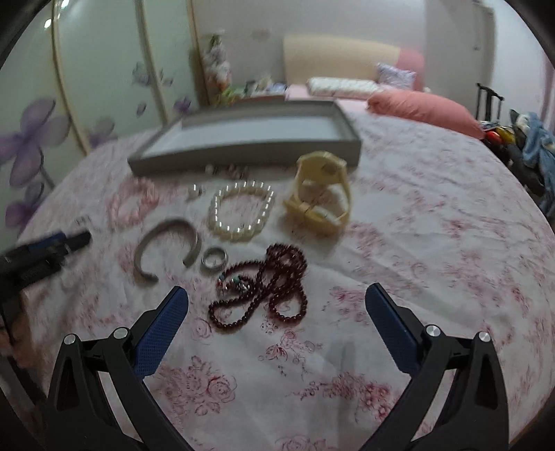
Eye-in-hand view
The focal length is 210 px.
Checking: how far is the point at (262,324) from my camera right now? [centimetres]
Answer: 12.5 centimetres
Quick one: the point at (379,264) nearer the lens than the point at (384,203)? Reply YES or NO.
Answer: YES
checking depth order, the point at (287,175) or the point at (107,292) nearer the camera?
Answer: the point at (107,292)
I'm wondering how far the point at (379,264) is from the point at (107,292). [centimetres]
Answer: 23.4 centimetres
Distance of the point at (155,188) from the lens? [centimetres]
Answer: 24.4 centimetres
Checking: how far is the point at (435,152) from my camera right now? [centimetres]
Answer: 26.7 centimetres
